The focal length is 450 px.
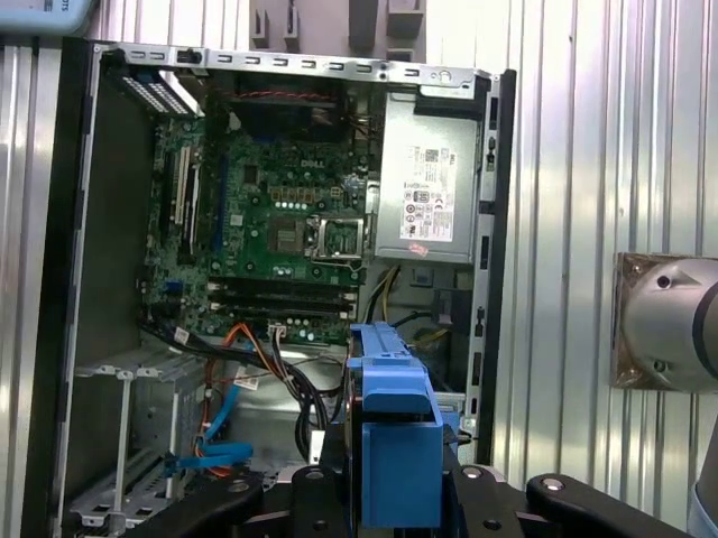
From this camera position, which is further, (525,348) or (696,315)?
(525,348)

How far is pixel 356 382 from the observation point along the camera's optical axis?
0.441 ft

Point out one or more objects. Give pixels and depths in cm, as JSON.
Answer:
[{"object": "glossy blue plastic bracket", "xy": [393, 438], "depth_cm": 11.5}]

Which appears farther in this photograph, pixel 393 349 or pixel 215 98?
pixel 215 98

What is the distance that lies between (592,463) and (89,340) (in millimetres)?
552

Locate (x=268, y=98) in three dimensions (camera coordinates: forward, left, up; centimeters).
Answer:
(36.0, 7.1, 14.3)

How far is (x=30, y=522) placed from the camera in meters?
0.338

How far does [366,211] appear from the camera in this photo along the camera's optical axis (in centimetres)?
50.5

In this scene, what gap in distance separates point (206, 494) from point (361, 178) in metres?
0.430

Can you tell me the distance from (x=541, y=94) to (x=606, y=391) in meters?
0.361

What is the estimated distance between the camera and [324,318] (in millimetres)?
494

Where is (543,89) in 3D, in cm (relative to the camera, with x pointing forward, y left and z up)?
(52.8, -22.4, 22.1)

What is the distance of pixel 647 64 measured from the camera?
53.0cm

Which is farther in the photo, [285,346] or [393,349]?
[285,346]

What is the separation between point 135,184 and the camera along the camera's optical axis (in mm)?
454

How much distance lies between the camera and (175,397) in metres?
0.366

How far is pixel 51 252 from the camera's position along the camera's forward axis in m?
0.342

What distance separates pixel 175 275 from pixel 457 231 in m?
0.317
